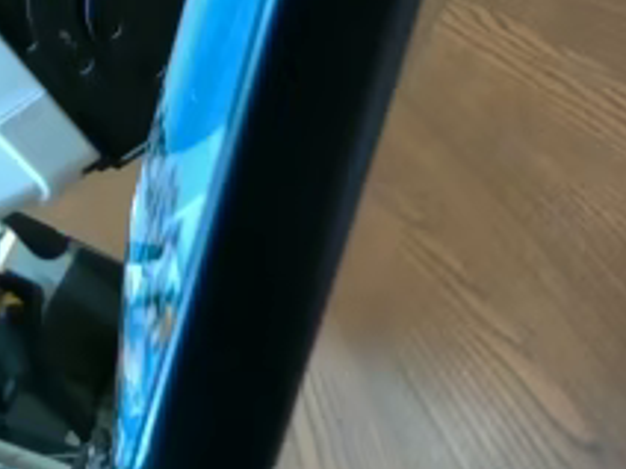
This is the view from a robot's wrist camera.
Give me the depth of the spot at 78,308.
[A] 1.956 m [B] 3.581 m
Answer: [B]
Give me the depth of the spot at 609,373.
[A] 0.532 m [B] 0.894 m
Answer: [A]
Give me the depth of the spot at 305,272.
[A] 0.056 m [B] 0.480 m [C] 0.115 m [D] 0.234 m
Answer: [A]
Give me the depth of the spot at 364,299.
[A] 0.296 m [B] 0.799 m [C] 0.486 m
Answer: [B]
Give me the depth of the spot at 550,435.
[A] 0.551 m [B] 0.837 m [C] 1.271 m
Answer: [A]
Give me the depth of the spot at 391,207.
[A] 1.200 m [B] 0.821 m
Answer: [B]
